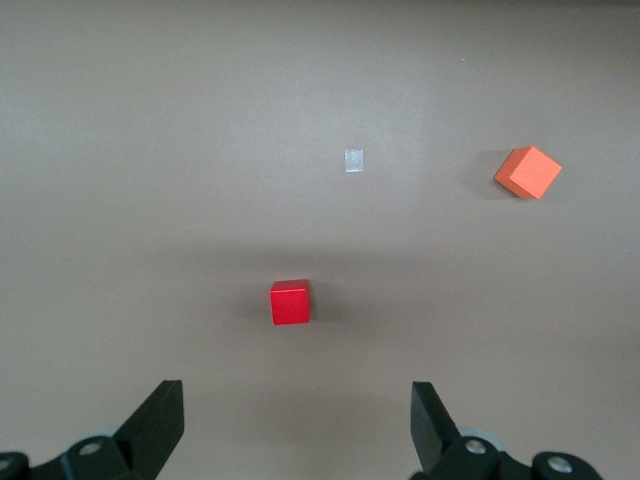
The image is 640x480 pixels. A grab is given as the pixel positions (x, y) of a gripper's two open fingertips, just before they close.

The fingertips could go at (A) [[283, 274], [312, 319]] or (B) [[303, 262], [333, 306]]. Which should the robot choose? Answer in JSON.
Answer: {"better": "A", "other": "slips"}

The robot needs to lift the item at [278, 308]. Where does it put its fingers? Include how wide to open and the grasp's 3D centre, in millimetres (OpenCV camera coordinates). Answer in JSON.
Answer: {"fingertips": [[266, 301], [316, 298]], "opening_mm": 71, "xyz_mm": [-44, 79, 549]}

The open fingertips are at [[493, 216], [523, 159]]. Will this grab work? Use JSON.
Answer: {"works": false, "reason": "finger_hits_object"}

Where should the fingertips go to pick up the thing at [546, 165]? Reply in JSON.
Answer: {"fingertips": [[499, 196], [544, 146]]}

